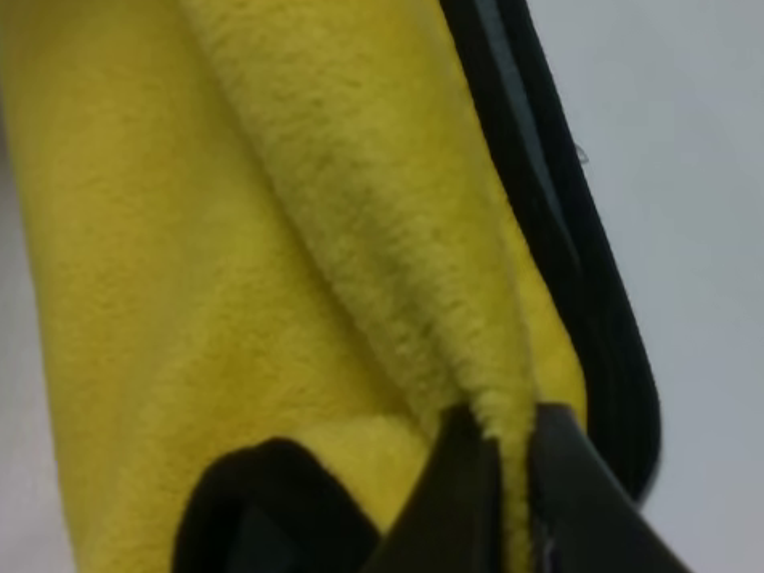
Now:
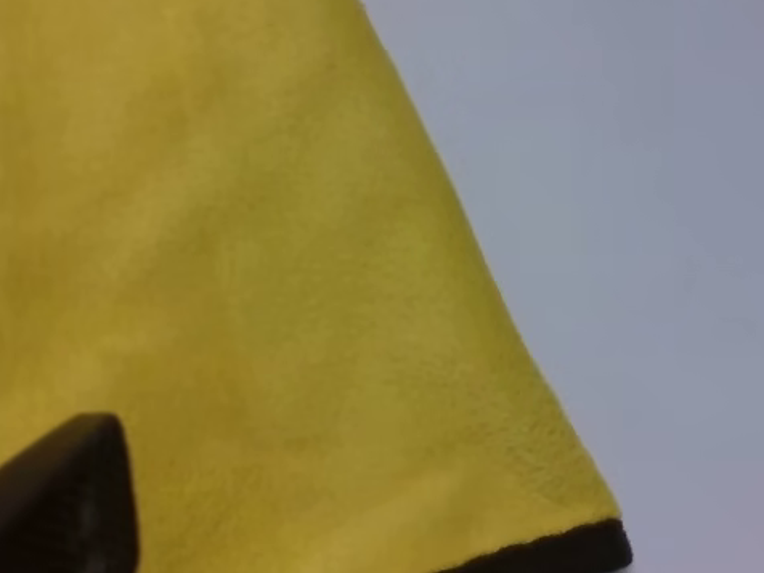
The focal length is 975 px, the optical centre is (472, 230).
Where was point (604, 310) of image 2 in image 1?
[750, 248]
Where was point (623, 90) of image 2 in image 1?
out of view
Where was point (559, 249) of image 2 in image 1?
[705, 182]
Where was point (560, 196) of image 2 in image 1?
[709, 127]
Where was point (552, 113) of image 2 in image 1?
[703, 39]
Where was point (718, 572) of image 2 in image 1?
out of view
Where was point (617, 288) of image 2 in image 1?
out of view
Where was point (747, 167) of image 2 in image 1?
out of view
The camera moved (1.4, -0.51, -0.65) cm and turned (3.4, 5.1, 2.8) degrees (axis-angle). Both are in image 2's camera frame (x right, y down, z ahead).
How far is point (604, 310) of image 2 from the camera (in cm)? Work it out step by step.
Match in image 1: (750, 248)
Lens distortion: small
Without the rotation = (750, 248) rotated by (-3.4, -5.1, -2.8) degrees = (661, 294)
Shift in x = 661 - 604 = 57 px
Pixels from centre = 661 - 472 = 189 px
Depth = (focal length · move right - pixels from centre · move ahead) / shift = (975 · 1.4 - 189 · (-0.65)) / 57 = (1365 - (-122.85)) / 57 = 1487.85 / 57 = 26.1 cm
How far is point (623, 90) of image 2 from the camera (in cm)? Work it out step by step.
Match in image 1: out of view, so can't triangulate
Estimated depth ≈ 30.4 cm
